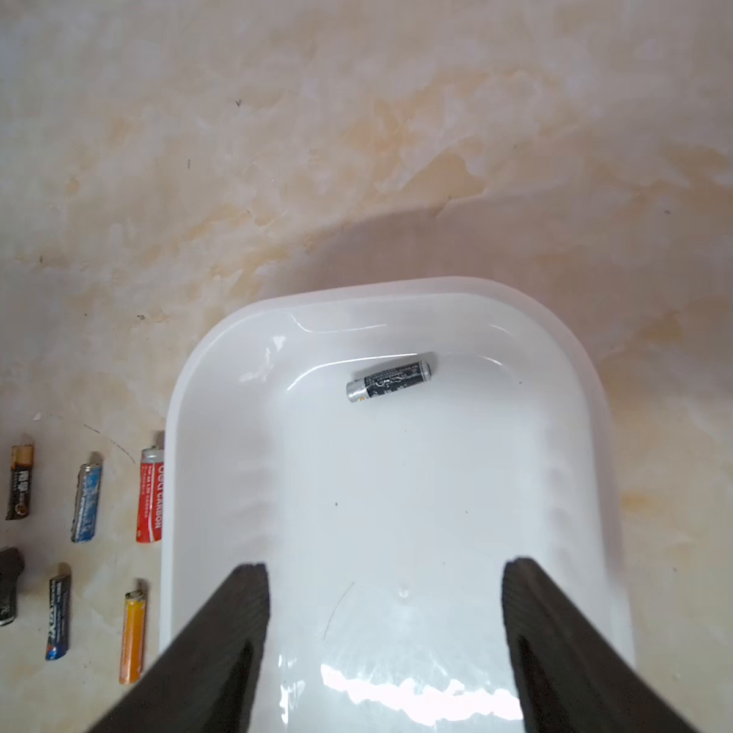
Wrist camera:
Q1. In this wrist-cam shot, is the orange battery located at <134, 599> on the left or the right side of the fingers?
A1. left

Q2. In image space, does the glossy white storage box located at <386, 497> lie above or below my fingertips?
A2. above

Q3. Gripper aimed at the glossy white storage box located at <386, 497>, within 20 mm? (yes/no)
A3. no

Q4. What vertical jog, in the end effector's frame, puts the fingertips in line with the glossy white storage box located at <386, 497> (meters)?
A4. 0.059 down

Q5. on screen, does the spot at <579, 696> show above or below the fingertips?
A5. below

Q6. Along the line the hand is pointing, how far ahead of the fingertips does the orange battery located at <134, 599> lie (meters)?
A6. 0.088

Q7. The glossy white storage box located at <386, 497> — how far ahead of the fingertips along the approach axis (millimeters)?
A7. 92

